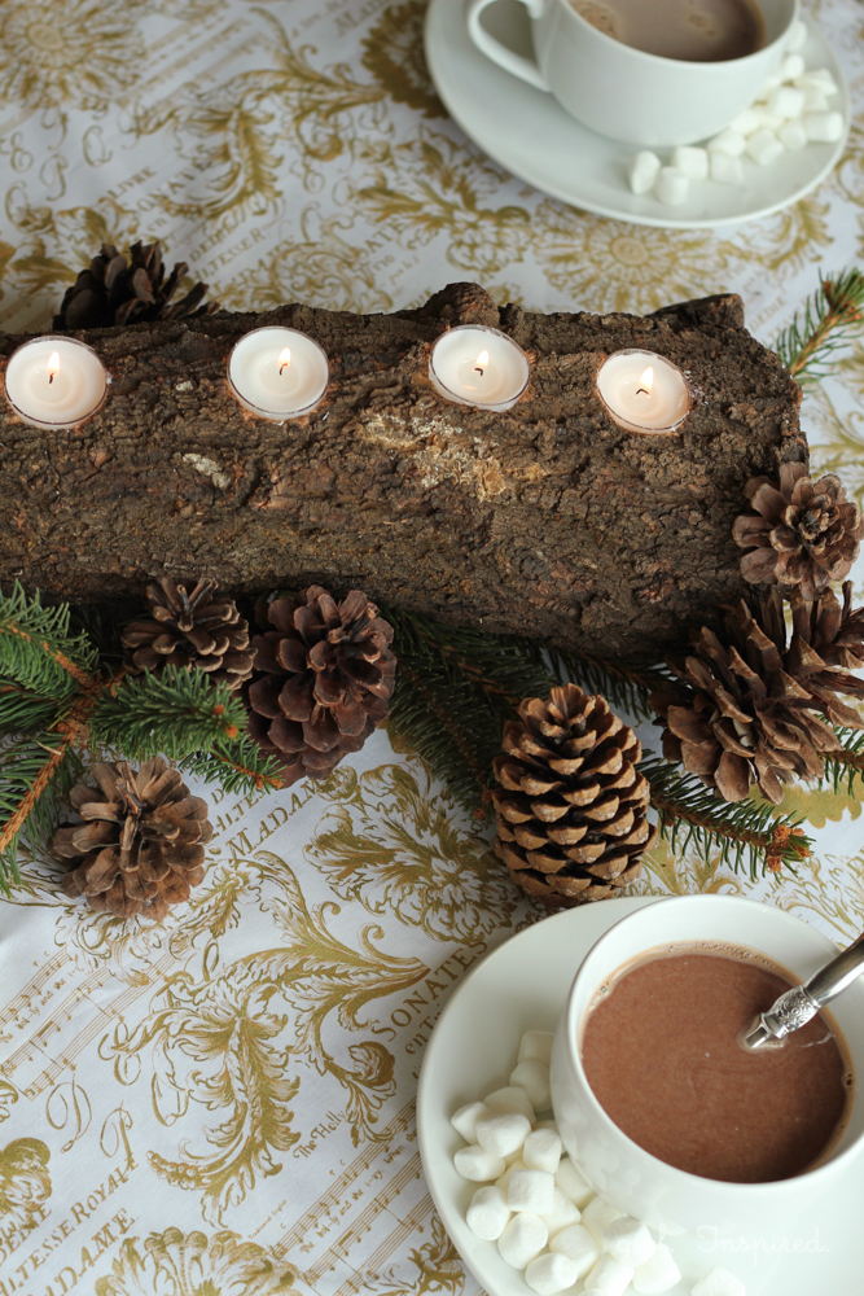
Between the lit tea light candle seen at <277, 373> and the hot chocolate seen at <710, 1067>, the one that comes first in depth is the hot chocolate.
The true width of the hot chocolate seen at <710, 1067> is 85 mm.
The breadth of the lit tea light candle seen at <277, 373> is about 36 mm.
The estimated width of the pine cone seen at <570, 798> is 53 mm.
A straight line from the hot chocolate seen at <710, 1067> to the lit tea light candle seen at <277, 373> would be 275 mm long.
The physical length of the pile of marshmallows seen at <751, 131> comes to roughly 107 mm.
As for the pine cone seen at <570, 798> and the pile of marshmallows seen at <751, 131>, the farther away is the pile of marshmallows.
